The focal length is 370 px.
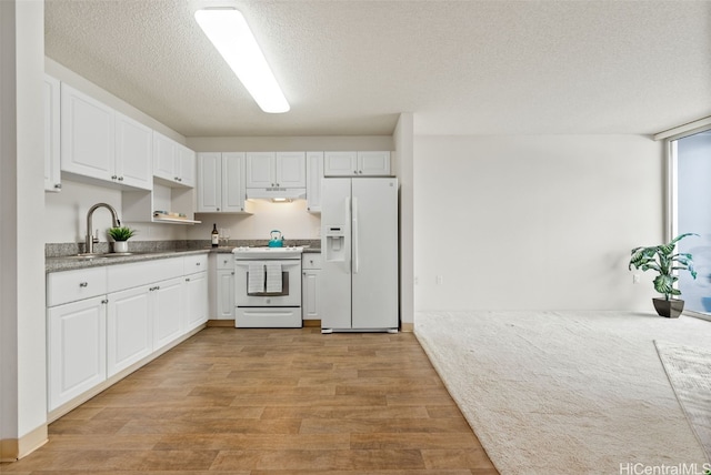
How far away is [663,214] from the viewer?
17.3 feet

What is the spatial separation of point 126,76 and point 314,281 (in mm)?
2778

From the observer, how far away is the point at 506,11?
2.33 metres

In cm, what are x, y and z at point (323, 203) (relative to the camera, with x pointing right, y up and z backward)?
(-37, 39, -425)

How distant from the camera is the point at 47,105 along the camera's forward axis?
2.44 metres

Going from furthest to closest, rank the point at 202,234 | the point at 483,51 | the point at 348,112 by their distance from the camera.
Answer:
the point at 202,234
the point at 348,112
the point at 483,51

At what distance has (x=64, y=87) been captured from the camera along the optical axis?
2.59m

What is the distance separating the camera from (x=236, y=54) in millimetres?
2637

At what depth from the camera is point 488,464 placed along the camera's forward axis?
173 cm

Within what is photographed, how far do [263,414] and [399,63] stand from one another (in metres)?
2.78

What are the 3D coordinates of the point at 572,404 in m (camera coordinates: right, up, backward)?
(1.37, -1.06, -2.33)

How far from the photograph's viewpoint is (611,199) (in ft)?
17.4

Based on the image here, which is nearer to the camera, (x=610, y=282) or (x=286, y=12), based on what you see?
(x=286, y=12)

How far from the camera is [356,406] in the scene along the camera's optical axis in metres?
2.32

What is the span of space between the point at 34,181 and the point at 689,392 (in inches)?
165

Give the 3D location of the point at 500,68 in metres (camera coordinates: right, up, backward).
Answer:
(1.23, 1.44, -3.13)

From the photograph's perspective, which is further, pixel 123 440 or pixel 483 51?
pixel 483 51

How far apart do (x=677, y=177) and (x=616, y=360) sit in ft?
11.7

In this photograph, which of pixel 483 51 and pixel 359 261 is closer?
pixel 483 51

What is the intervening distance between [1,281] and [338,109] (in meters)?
3.23

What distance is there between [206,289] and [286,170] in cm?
179

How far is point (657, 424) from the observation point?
208cm

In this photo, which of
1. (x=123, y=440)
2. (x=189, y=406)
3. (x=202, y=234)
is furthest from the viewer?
(x=202, y=234)
